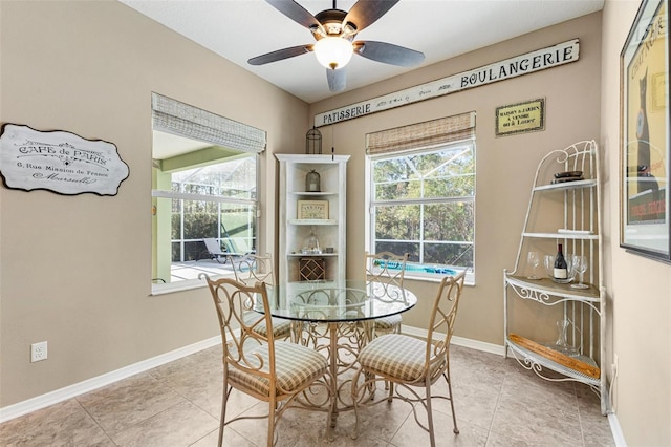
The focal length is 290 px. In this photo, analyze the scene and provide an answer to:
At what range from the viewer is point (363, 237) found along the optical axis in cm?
362

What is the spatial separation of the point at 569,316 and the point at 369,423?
1881mm

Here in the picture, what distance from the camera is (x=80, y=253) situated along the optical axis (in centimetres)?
211

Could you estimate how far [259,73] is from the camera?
11.0 feet

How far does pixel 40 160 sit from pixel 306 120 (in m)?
2.87

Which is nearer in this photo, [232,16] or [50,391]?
[50,391]

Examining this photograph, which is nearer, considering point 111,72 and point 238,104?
point 111,72

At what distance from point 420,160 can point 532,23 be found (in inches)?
57.5

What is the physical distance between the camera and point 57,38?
6.54 ft

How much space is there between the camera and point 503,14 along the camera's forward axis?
2389 millimetres

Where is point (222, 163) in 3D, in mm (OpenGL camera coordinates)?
(-1266, 677, -3307)

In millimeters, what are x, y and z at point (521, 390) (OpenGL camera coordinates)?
(1343, -1206, -2123)

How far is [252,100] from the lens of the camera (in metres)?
3.37

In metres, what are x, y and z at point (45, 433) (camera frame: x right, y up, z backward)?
(-1.66, -1.21, -1.69)

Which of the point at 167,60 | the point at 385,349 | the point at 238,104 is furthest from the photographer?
the point at 238,104

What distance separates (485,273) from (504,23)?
2.20m

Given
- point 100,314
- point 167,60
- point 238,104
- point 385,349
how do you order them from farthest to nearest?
1. point 238,104
2. point 167,60
3. point 100,314
4. point 385,349

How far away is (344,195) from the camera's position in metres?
3.60

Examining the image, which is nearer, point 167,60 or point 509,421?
point 509,421

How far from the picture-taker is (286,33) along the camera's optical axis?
2643 mm

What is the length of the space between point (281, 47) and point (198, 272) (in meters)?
2.37

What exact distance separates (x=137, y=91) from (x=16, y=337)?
6.30 ft

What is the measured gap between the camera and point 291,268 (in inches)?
146
